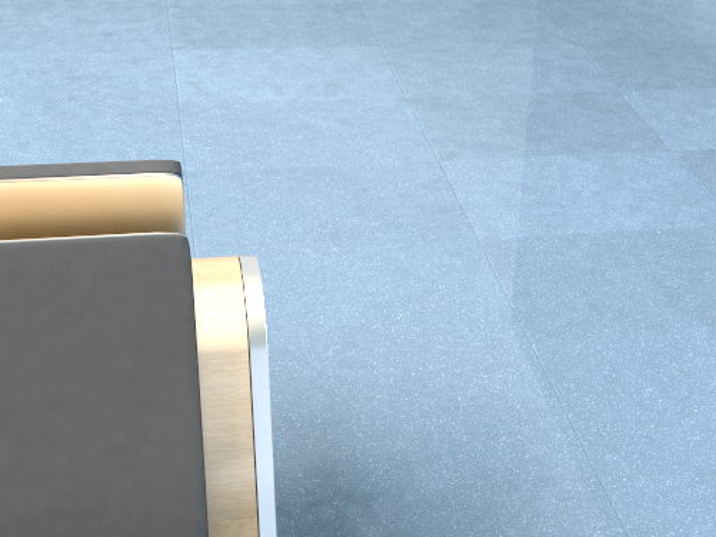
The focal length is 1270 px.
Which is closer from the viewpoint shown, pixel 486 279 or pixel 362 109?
pixel 486 279

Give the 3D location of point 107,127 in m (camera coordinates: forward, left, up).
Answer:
(3.91, 0.75, 0.43)

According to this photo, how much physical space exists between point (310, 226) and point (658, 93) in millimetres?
1542

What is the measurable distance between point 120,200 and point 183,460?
1.17 ft

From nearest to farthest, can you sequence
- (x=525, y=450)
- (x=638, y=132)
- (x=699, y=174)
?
(x=525, y=450) < (x=699, y=174) < (x=638, y=132)

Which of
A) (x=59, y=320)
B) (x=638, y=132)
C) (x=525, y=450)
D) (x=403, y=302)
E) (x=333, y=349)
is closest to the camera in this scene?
(x=59, y=320)

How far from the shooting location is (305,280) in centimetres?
314

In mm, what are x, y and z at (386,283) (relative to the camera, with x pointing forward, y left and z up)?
(3134, -72, -37)

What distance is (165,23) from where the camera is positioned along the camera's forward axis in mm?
4743

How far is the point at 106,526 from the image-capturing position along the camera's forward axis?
1.48 m

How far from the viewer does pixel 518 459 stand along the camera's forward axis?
2537 millimetres

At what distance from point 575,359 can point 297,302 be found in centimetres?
68

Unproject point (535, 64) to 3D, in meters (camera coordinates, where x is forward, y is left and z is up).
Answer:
(4.49, -0.63, 0.72)

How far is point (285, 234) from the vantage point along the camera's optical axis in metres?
3.34

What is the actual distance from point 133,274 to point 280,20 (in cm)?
350

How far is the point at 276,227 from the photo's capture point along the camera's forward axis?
3.37 m

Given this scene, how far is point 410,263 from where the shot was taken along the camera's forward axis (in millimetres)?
3224

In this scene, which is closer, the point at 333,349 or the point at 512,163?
the point at 333,349

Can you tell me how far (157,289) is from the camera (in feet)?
4.76

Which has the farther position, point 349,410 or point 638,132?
point 638,132

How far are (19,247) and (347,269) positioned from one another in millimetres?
1802

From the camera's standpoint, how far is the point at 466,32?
4772 mm

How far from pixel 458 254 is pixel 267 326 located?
0.59 m
